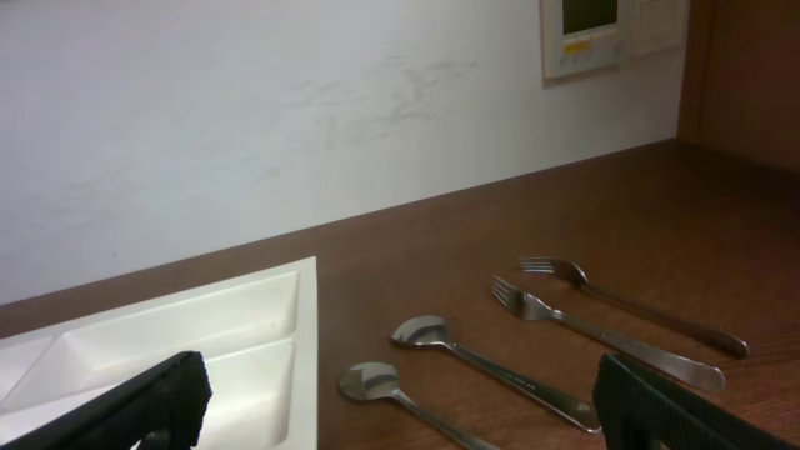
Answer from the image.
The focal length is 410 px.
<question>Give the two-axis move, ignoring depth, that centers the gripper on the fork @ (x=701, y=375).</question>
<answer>Right by 8.2 in, down by 5.4 in.</answer>
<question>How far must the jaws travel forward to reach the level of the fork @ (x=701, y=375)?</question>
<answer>5.4 in.</answer>
